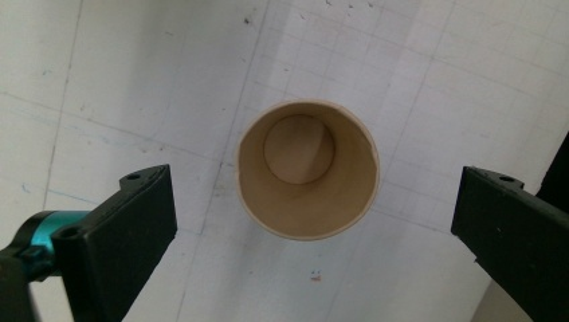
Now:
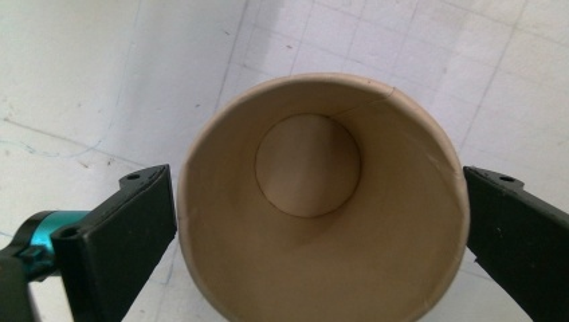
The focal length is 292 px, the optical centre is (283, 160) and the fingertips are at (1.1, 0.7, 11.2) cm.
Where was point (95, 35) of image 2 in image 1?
[153, 61]
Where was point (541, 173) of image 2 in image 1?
[453, 153]
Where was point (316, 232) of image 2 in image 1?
[304, 192]
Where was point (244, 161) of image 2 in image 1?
[259, 146]
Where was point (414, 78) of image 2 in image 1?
[369, 91]
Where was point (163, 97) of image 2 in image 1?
[200, 103]
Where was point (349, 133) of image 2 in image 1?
[326, 128]
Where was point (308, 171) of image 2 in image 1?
[299, 153]
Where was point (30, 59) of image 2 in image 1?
[107, 78]
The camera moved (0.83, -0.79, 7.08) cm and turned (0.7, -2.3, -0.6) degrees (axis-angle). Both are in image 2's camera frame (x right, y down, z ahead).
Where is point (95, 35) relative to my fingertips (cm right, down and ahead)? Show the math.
In image 1: (153, 61)
Lens distortion: small
Corrected for the turn = (153, 61) rotated by (-0.7, 2.3, 0.6) degrees = (168, 65)
Parallax in x = 168 - 95 = 73 px
Pixels from centre = 168 - 283 = -115 px
Depth = (focal length * move right - pixels from centre * move ahead) / parallax = (292 * 0.83 - (-115) * 7.08) / 73 = (242.36 - (-814.2)) / 73 = 1056.56 / 73 = 14.5 cm
Right of the camera = (x - centre x) * depth / focal length = (95 - 283) * 14.5 / 292 = -9.3 cm
Down from the camera = (y - centre y) * depth / focal length = (35 - 160) * 14.5 / 292 = -6.2 cm
From the fingertips = (right, down, depth) - fingertips = (-9.3, -6.2, 14.5) - (1.1, 0.7, 11.2) = (-10.4, -6.9, 3.3) cm
Would closing now pinch that exact spot? no
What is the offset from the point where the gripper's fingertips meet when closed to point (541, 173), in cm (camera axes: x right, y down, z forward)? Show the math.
In image 1: (453, 153)
Lens distortion: small
Corrected for the turn = (453, 153) rotated by (-0.7, 2.3, 0.6) degrees = (469, 158)
Parallax in x = 469 - 541 = -72 px
Pixels from centre = 469 - 283 = 186 px
Depth = (focal length * move right - pixels from centre * move ahead) / parallax = (292 * 0.83 - 186 * 7.08) / (-72) = (242.36 - 1316.88) / (-72) = -1074.52 / (-72) = 14.9 cm
Right of the camera: about 13.4 cm
Down from the camera: about 0.7 cm
From the fingertips = (right, down, depth) - fingertips = (13.4, 0.7, 14.9) - (1.1, 0.7, 11.2) = (12.3, 0.0, 3.7) cm
Would closing now pinch that exact spot? no
